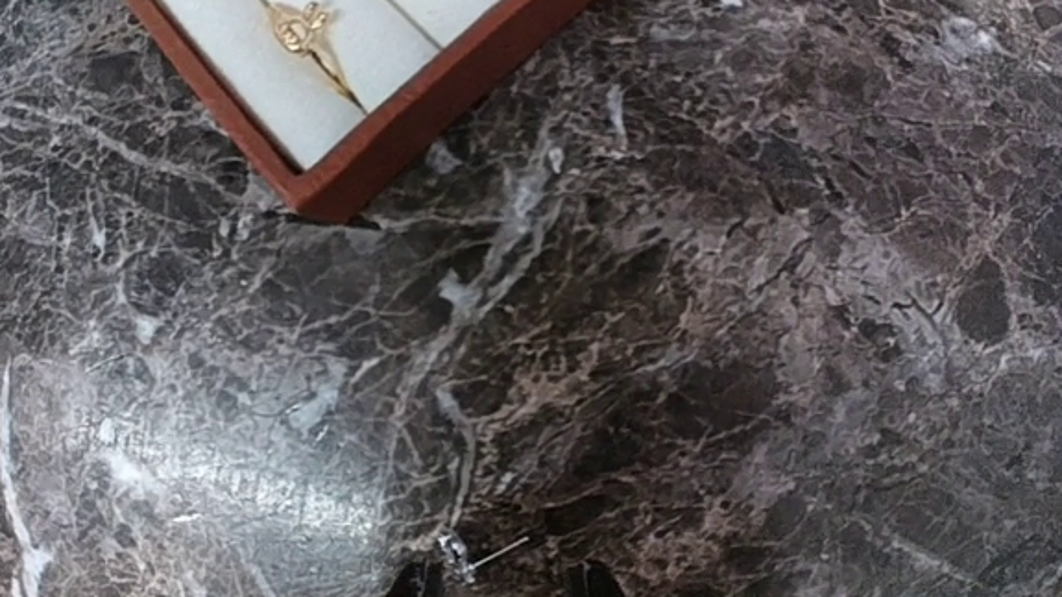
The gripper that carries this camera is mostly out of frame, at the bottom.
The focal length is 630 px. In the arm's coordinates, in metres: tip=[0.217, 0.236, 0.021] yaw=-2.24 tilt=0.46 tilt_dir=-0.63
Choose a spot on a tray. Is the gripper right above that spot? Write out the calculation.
Tray: pixel (466, 80)
Where the gripper would land: (505, 559)
Gap right in the picture ≈ -0.004 m
Gap up in the picture ≈ 0.080 m
Picture right, in the arm's axes = (cos(yaw), sin(yaw)) = (cos(-2.24), sin(-2.24)) = (-0.620, -0.784)
Picture up, in the arm's axes = (-sin(yaw), cos(yaw)) = (0.784, -0.620)
Move = gap right × picture right + gap up × picture up = -0.004 × (-0.620, -0.784) + 0.080 × (0.784, -0.620) = (0.065, -0.046) m
Target = tip + move = (0.217, 0.236) + (0.065, -0.046) = (0.282, 0.190) m
Distance to move = √(0.065² + (-0.046)²) = 0.080 m
Lined up (within 0.02 m)? 0.080 ≥ 0.02, so no
